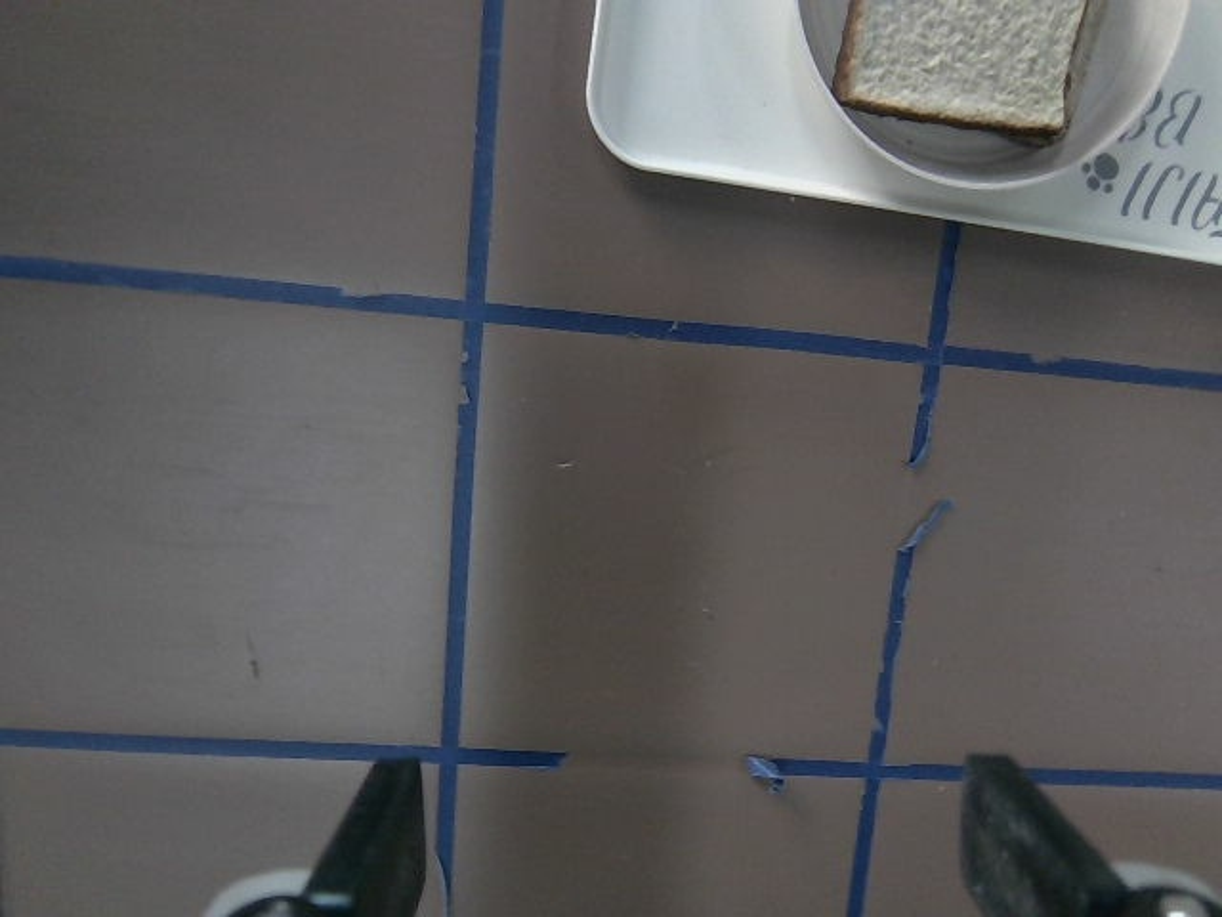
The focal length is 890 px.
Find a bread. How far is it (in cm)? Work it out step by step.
Pixel: (965, 58)
Endpoints: (837, 67), (1070, 67)
Size in the image = 1070 − 837 = 233 px
Actual size ≈ 10.6 cm
Distance = focal length × actual size / size in the image = 890 × 10.6 / 233 = 40.5 cm
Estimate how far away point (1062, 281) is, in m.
0.45
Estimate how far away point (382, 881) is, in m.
0.12
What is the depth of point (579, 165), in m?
0.45
